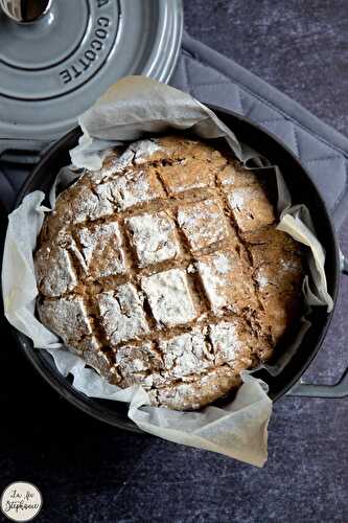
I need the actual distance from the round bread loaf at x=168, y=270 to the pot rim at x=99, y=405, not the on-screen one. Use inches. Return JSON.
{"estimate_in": 4.6}

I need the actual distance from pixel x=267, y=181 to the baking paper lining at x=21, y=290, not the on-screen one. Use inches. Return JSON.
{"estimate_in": 8.1}

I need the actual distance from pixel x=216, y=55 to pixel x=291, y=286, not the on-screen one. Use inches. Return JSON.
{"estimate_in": 10.0}

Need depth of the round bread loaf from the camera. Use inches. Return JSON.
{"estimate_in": 31.1}

